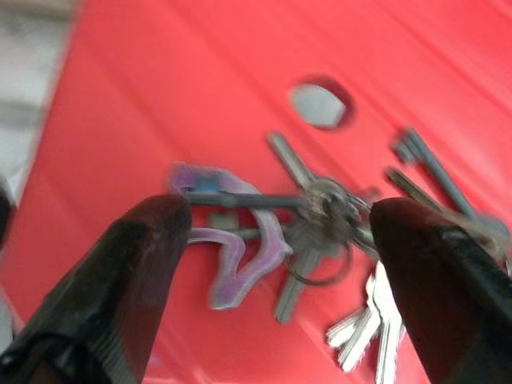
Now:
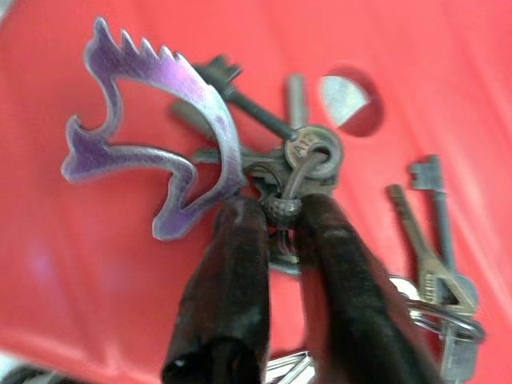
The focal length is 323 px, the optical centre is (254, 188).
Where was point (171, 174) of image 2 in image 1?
moved
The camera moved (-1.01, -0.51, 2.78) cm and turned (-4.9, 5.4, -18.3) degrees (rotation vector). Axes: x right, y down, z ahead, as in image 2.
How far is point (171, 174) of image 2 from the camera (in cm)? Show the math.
Same point in image 1: it moved, so can't triangulate
Depth ≈ 10.5 cm
